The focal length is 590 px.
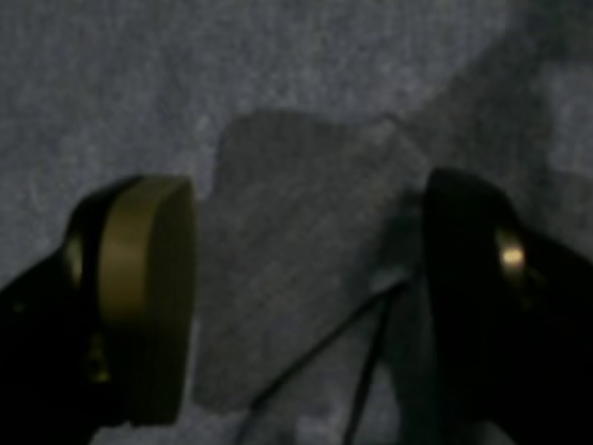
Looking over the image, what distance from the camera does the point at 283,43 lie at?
5.10 inches

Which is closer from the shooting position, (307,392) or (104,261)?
(104,261)

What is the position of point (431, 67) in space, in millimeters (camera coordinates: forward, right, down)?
(120, 28, -32)

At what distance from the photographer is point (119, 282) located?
0.074m

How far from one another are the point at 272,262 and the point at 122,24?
6.9cm

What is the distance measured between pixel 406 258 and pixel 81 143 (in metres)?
0.087

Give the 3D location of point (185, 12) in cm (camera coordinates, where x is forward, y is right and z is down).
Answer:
(13.7, -2.6, -4.9)

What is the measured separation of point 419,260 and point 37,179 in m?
0.101

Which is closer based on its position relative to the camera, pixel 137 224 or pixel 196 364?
pixel 137 224

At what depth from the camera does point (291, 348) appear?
13.2cm

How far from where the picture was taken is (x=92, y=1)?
145 millimetres

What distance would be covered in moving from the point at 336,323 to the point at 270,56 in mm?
61

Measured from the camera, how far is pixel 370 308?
0.412ft

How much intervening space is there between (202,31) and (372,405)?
0.092 m

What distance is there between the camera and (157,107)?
0.141m

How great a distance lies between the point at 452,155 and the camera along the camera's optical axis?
120mm

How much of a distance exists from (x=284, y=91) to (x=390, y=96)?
24mm

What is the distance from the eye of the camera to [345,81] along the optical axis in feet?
0.414

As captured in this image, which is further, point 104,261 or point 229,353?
point 229,353

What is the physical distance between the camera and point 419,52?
0.396 ft

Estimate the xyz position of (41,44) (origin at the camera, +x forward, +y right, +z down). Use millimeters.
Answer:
(151, -66, -46)
